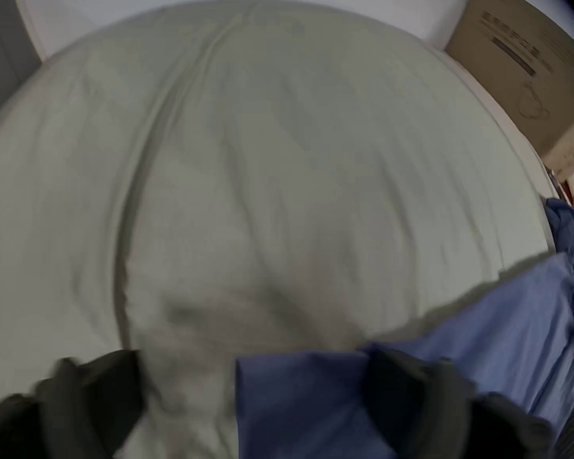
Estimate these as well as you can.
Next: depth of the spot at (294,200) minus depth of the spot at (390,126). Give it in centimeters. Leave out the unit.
-3.8
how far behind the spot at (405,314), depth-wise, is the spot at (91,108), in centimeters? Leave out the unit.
3.1
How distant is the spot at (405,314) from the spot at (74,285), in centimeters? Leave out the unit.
14.7
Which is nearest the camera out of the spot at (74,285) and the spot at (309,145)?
spot at (74,285)
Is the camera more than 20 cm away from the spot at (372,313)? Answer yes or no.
no
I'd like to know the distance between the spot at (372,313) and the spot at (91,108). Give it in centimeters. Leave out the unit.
23.2
